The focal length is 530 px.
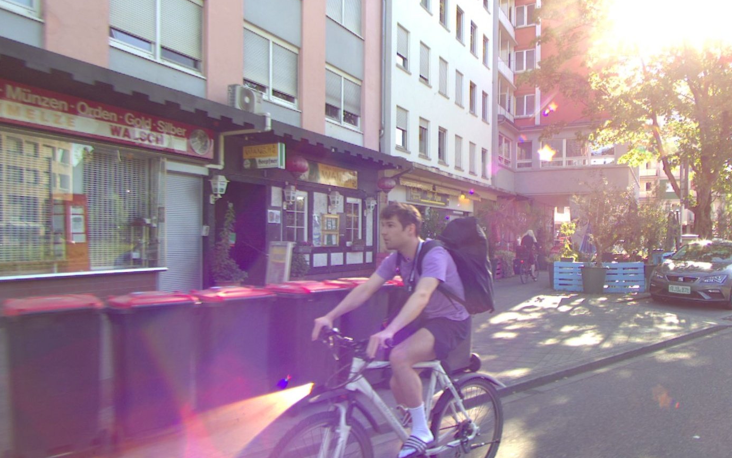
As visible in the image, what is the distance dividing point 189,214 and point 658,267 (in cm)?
1059

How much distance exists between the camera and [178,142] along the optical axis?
35.8ft

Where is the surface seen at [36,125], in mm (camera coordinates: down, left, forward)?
(-1530, 5032, 8676)

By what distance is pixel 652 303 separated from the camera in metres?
11.2

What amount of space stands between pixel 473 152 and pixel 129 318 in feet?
79.6

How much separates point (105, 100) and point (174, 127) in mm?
1394

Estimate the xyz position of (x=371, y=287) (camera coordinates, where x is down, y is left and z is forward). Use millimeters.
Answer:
(336, -40, 3145)

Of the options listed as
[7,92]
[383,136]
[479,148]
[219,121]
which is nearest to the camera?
[7,92]

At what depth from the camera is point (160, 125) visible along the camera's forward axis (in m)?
10.5

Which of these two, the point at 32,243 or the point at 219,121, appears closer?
the point at 32,243

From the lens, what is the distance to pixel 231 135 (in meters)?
12.3

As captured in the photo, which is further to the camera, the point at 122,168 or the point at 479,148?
the point at 479,148

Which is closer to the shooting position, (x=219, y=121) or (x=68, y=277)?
(x=68, y=277)

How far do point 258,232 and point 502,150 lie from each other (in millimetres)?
23906

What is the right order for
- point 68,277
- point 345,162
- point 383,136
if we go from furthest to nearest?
point 383,136 > point 345,162 > point 68,277

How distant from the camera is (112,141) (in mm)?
9903

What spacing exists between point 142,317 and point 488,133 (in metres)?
26.5

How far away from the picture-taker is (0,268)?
8772mm

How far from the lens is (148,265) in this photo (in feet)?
35.5

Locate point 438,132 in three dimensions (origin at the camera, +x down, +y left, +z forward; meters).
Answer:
(-3.98, -3.14, 22.52)

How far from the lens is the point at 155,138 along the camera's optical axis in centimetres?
1049

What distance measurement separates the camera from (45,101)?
8.77m

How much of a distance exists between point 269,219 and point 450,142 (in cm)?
1252
